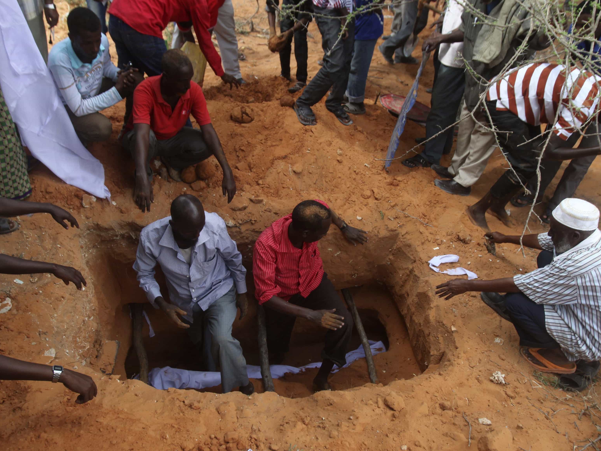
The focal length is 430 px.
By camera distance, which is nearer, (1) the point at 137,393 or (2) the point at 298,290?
(1) the point at 137,393

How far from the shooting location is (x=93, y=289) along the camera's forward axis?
308 cm

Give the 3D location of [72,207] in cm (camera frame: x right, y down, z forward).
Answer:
(-177, -14, 329)

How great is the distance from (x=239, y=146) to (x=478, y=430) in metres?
2.94

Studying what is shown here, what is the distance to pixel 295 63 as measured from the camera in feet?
21.6

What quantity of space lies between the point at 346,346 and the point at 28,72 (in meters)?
2.96

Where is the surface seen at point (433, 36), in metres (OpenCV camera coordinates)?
(1.15, -1.64, 3.72)

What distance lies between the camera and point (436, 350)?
120 inches

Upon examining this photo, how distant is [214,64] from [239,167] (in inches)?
35.5

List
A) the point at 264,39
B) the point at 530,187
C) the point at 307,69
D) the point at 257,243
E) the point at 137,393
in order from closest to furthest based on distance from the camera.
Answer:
the point at 137,393, the point at 257,243, the point at 530,187, the point at 307,69, the point at 264,39

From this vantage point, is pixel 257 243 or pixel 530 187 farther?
pixel 530 187

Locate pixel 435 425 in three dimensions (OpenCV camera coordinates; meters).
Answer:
(0.75, 1.11, 2.38)

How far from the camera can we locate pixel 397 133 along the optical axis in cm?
398

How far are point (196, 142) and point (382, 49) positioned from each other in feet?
14.3

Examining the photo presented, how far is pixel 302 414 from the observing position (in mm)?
2391

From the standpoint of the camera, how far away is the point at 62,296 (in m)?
2.82

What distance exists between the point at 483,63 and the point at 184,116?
2.48 meters

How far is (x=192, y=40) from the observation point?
160 inches

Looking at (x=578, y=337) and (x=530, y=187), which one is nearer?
(x=578, y=337)

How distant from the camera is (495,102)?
346 centimetres

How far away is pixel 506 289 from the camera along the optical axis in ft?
8.60

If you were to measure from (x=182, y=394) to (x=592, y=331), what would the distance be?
2.40 m

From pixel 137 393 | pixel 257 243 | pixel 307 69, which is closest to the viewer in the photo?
pixel 137 393
